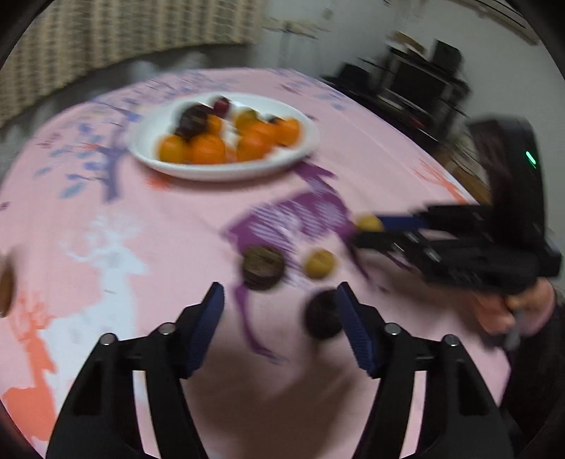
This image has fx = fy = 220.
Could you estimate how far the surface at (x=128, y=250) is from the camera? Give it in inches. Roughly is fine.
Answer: 6
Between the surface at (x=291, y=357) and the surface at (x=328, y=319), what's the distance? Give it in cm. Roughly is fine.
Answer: 4
